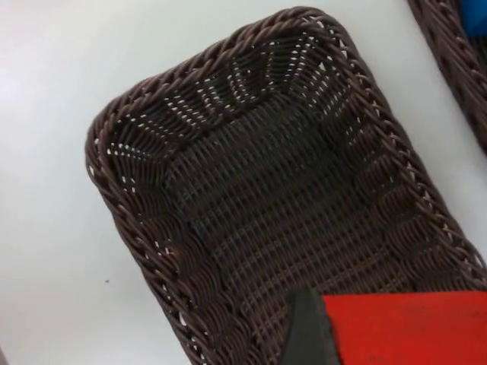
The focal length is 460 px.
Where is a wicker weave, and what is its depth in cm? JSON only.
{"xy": [257, 172], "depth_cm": 35.2}
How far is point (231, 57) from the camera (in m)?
0.306
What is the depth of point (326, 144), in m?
0.354
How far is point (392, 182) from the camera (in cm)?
32.1
